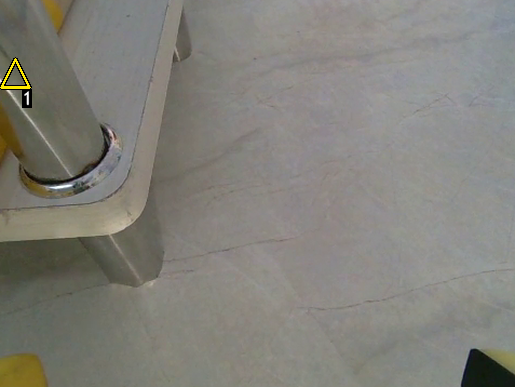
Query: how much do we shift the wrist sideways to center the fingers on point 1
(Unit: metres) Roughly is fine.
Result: Left: 0.05m.
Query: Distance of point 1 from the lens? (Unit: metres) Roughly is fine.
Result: ~0.10m.
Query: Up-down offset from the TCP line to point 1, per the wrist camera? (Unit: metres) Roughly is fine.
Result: Up: 0.06m.
